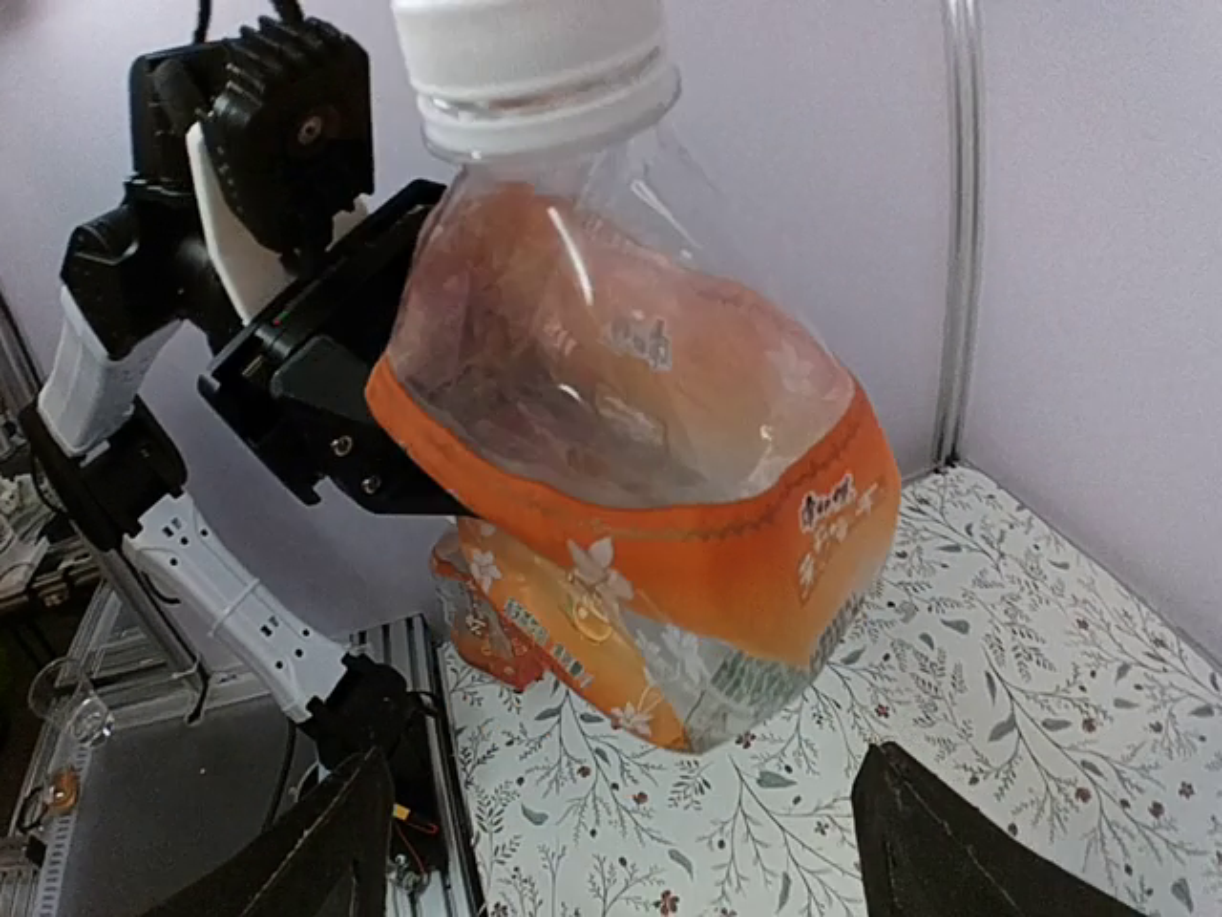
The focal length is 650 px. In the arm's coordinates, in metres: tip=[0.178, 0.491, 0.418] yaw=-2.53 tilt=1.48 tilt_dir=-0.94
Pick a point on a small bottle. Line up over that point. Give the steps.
Small bottle: pixel (673, 467)
Spot straight below the gripper: below the image
Gap right in the image ≈ 0.013 m
Gap up in the image ≈ 0.014 m
Image right, in the arm's axes = (cos(yaw), sin(yaw)) = (cos(-2.53), sin(-2.53)) = (-0.819, -0.574)
Image up, in the arm's axes = (-sin(yaw), cos(yaw)) = (0.574, -0.819)
Move = gap right · image right + gap up · image up = 0.013 · (-0.819, -0.574) + 0.014 · (0.574, -0.819) = (-0.003, -0.019) m
Target = tip + move = (0.178, 0.491) + (-0.003, -0.019) = (0.175, 0.472) m
Length of the move = √((-0.003)² + (-0.019)²) = 0.019 m
Lined up to begin with (within 0.02 m)? 0.019 < 0.02, so yes
